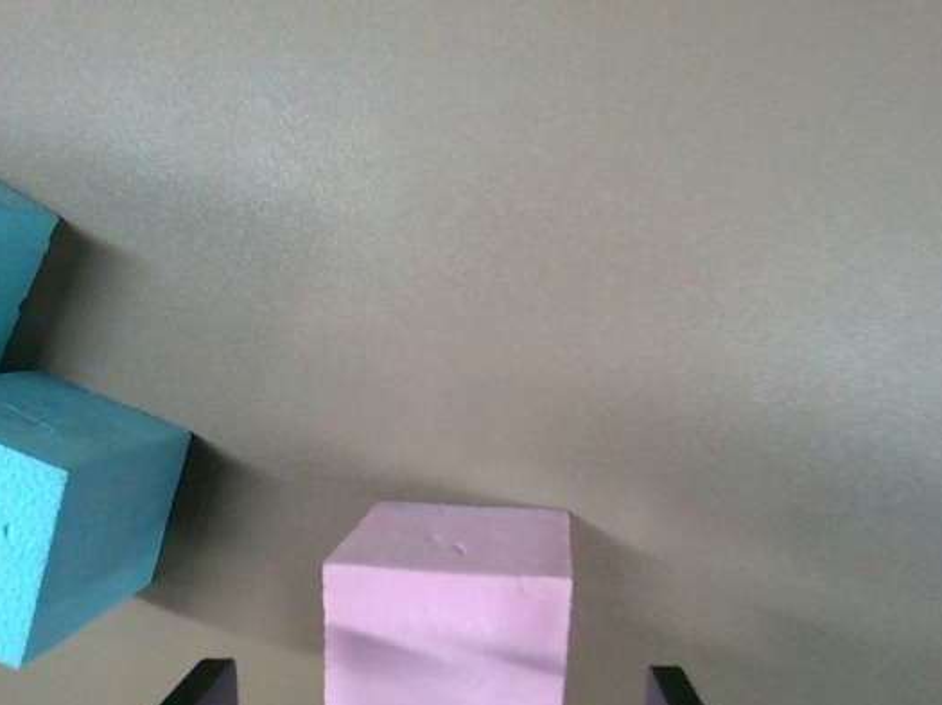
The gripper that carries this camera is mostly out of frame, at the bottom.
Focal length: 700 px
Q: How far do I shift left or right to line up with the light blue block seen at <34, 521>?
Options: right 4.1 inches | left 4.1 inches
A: left 4.1 inches
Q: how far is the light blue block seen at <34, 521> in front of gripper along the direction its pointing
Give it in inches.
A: 0.6 inches
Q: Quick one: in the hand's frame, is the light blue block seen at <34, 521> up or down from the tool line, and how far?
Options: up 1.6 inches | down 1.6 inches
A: up 1.6 inches
